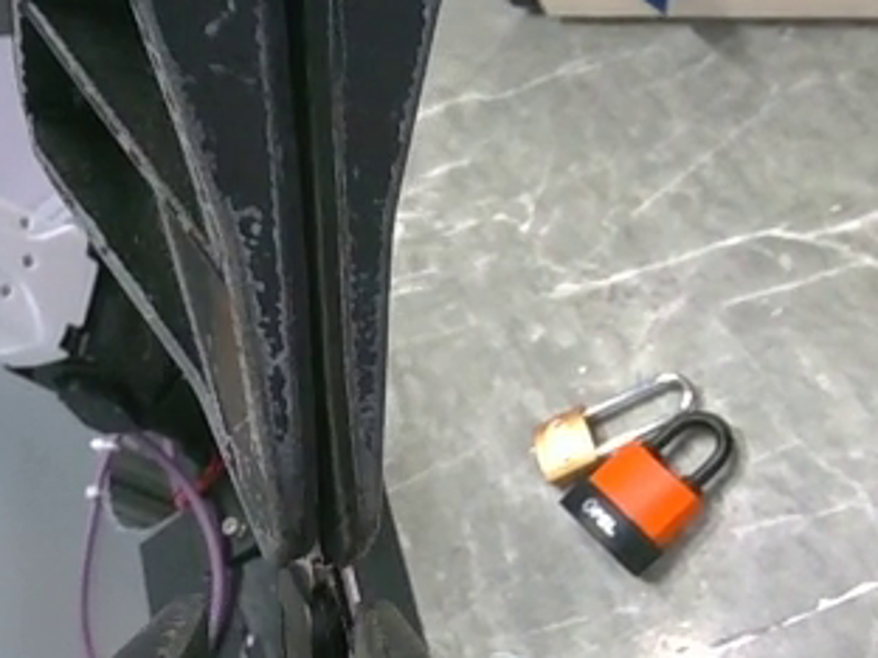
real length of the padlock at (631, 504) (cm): 7
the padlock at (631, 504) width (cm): 4
